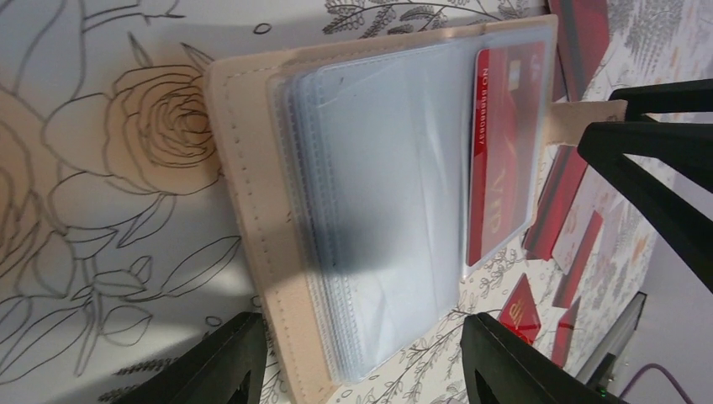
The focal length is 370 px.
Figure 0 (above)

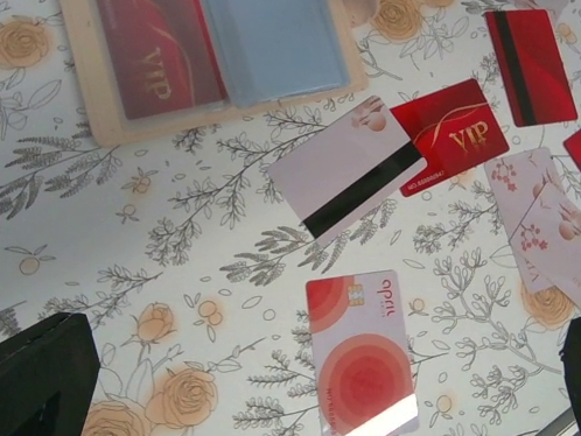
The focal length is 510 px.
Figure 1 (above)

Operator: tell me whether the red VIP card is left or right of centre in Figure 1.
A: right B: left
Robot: B
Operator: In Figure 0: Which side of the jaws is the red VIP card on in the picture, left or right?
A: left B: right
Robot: B
